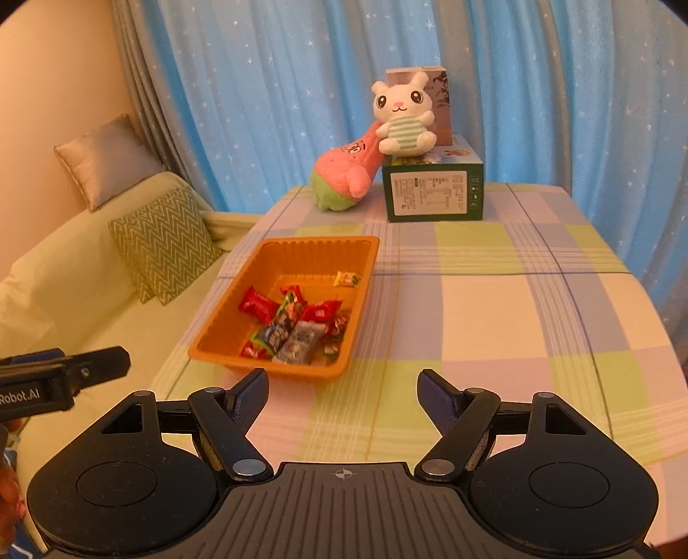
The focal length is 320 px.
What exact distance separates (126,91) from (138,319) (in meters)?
1.213

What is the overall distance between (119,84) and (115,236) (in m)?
0.898

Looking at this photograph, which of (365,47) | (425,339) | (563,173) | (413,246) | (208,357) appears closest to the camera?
(208,357)

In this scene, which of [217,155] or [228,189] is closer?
[217,155]

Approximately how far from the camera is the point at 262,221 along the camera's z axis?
777 mm

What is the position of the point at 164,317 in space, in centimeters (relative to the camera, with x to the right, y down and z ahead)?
(-68.6, 7.6, 109.7)

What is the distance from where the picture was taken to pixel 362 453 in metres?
0.318

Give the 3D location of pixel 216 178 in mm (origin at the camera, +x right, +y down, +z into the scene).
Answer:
(-603, -568, 1381)

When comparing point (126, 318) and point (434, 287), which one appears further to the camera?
point (126, 318)

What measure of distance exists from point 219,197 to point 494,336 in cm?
145.8

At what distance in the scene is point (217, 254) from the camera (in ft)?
4.452

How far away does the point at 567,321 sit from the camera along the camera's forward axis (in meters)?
0.388

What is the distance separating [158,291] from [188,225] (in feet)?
1.004

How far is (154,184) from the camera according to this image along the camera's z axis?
4.026 ft

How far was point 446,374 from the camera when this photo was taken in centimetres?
37.5

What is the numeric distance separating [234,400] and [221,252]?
1410mm

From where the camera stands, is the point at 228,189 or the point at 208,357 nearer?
the point at 208,357

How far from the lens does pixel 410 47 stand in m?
0.695

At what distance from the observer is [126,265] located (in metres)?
1.147

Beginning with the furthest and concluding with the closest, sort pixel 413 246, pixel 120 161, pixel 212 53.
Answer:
1. pixel 120 161
2. pixel 212 53
3. pixel 413 246

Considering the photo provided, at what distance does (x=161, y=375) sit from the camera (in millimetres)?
445

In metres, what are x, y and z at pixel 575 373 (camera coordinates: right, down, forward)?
(0.297, 0.097, 0.325)

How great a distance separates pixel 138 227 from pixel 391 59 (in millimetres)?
1072
